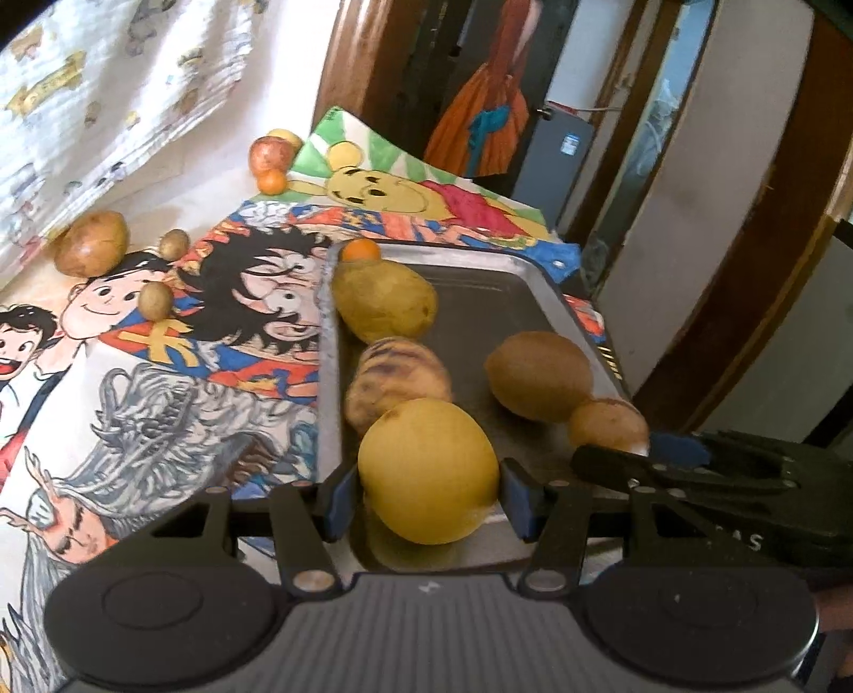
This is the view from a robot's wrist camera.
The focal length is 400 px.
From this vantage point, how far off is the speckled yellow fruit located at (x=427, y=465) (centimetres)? About 12.8 centimetres
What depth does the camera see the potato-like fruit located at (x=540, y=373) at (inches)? About 8.3 inches
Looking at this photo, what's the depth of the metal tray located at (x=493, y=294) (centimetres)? About 33.5 centimetres
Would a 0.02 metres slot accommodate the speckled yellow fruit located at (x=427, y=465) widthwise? No
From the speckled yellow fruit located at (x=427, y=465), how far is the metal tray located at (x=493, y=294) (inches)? About 9.3 inches
